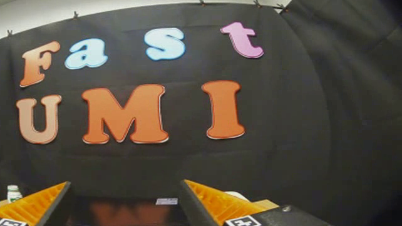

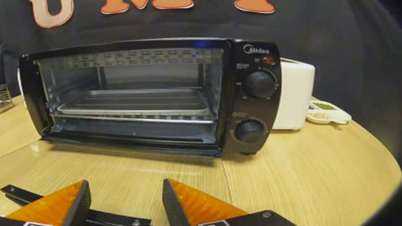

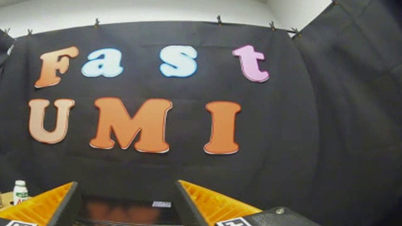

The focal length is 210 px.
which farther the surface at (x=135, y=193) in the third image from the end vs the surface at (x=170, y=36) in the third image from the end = The surface at (x=170, y=36) in the third image from the end.
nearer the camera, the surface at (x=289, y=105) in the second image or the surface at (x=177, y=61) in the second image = The surface at (x=177, y=61) in the second image.
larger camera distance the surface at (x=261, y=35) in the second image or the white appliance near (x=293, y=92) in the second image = The surface at (x=261, y=35) in the second image.
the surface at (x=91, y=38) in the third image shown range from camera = 102.5 cm.
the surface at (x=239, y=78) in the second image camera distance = 21.6 cm.
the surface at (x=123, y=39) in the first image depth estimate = 94.0 cm.
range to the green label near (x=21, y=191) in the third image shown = 41.5 cm.
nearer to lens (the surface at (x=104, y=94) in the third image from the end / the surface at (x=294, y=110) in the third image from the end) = The surface at (x=104, y=94) in the third image from the end.
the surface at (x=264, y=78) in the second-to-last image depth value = 20.9 cm.
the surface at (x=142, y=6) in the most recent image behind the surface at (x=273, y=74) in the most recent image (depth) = 71.1 cm.
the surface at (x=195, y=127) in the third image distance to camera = 99.5 cm.
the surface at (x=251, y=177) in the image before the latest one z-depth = 24.1 cm.
